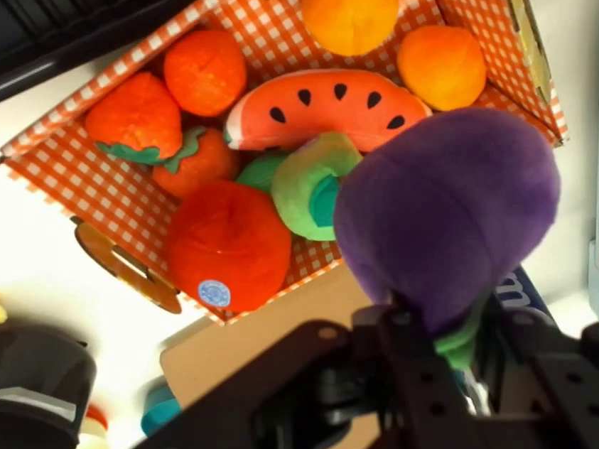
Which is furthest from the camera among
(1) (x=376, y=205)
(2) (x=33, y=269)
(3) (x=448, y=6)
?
(2) (x=33, y=269)

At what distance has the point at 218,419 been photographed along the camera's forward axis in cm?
9.4

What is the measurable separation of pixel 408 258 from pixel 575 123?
0.357m

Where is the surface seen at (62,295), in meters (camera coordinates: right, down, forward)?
(-0.210, 0.063, 0.479)

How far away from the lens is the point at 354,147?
0.992ft

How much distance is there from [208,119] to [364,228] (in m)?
0.241

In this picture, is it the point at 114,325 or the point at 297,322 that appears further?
the point at 114,325

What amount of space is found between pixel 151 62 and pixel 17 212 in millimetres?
176

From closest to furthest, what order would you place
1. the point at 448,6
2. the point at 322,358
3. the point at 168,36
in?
the point at 322,358 → the point at 168,36 → the point at 448,6

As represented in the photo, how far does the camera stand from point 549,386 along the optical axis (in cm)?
9.2

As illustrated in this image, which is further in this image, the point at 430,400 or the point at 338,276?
the point at 338,276

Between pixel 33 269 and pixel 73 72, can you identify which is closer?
pixel 73 72

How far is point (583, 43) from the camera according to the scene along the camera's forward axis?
367 millimetres

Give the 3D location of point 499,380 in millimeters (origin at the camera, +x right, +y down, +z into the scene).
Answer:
(48, 38, 122)

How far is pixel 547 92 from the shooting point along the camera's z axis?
279 mm

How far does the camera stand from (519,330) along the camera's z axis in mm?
119

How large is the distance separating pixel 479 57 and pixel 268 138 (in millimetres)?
138

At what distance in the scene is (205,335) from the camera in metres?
0.511

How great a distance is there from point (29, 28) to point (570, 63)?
367mm

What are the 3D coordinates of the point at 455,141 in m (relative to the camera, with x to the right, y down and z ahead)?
(0.042, -0.023, 0.139)

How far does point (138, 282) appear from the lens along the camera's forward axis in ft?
1.054

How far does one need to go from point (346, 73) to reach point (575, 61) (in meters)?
0.182

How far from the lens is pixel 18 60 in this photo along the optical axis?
12.97 inches
